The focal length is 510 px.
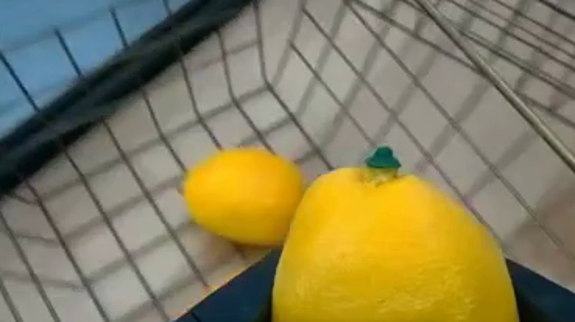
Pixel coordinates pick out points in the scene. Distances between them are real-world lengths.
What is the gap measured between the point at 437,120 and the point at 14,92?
10.50 inches

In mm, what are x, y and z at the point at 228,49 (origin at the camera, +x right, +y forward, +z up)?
(-40, 360, 77)

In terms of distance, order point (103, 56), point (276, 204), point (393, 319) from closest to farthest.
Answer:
point (393, 319)
point (276, 204)
point (103, 56)

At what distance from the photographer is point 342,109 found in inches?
13.43

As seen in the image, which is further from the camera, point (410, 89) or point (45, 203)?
point (410, 89)

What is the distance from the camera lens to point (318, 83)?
0.350 meters

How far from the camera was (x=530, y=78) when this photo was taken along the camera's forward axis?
1.183 feet

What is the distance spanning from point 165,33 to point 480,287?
0.314 metres

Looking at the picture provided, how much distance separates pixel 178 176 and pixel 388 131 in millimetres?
138

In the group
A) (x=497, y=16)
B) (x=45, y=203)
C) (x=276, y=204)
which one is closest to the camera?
(x=276, y=204)

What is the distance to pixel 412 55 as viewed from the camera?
1.198 feet

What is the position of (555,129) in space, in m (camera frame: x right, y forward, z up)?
(0.190, 0.339, 0.023)

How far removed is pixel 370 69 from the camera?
1.176ft

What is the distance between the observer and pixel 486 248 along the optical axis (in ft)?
0.259

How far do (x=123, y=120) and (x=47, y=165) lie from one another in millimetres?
51

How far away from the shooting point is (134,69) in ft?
1.105

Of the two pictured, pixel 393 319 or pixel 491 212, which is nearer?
pixel 393 319

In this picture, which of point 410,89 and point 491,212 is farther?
point 410,89

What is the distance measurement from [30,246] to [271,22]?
0.213 m

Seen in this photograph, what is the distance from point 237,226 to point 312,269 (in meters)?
0.187

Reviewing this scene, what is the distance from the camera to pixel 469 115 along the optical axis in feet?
1.126

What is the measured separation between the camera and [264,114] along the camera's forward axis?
0.337 meters

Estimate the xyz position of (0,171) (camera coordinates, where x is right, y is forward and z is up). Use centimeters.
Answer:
(-16.0, 30.2, -0.7)
